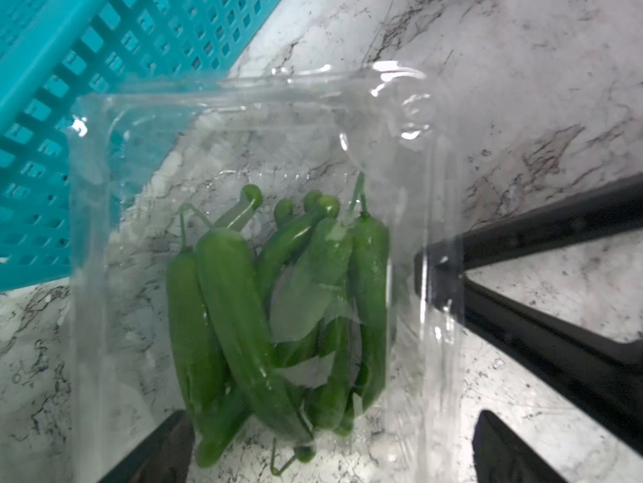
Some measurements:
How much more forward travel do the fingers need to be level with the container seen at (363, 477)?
0.03 meters
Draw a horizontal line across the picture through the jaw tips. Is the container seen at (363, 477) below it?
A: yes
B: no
A: yes
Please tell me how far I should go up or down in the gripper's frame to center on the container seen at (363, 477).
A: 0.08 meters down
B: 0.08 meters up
A: 0.08 meters down
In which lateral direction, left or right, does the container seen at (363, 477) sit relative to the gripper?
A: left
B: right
B: right
